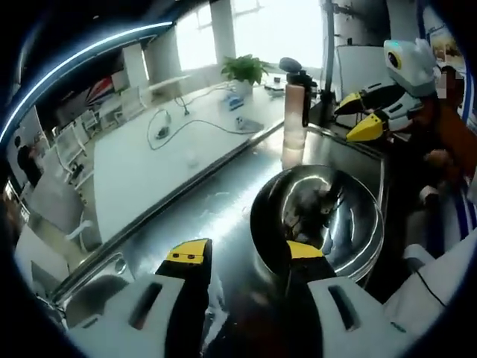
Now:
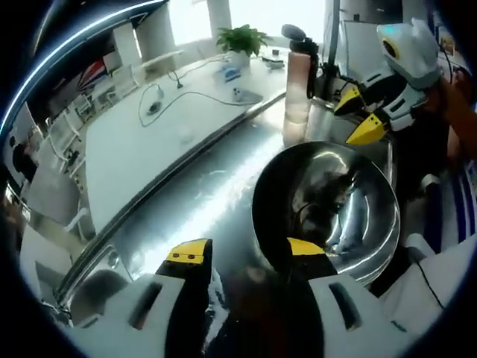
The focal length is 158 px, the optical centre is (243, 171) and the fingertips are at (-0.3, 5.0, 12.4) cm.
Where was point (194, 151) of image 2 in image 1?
[200, 175]
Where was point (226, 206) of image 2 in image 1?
[230, 224]
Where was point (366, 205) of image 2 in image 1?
[351, 215]
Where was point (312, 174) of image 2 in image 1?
[302, 192]
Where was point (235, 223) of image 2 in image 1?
[238, 239]
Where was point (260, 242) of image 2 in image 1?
[259, 252]
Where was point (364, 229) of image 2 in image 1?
[351, 236]
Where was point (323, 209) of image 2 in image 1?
[313, 222]
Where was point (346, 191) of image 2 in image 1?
[334, 207]
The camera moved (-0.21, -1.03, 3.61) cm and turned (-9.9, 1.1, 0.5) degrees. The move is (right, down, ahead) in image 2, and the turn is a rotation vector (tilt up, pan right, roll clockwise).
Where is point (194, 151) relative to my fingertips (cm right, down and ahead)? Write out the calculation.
Match in image 1: (200, 175)
Lens distortion: small
Without the rotation = (200, 175) rotated by (9.9, -1.1, -0.5) degrees = (196, 148)
Parallax in y = 148 - 151 = -3 px, too small to triangulate
Depth by eye ≈ 33.3 cm
Right of the camera ≈ -10.8 cm
Down from the camera ≈ -4.3 cm
From the fingertips = (right, down, depth) - fingertips = (-10.8, -4.3, 33.3) - (-0.3, 5.0, 12.4) = (-10.5, -9.3, 20.9) cm
Would closing now pinch that exact spot? no
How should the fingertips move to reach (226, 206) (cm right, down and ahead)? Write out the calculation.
Match in image 1: (230, 224)
Lens distortion: too large to triangulate
Depth by eye ≈ 26.0 cm
Right of the camera ≈ -2.9 cm
Down from the camera ≈ 5.9 cm
From the fingertips = (right, down, depth) - fingertips = (-2.9, 5.9, 26.0) - (-0.3, 5.0, 12.4) = (-2.6, 0.9, 13.6) cm
Would closing now pinch that exact spot? no
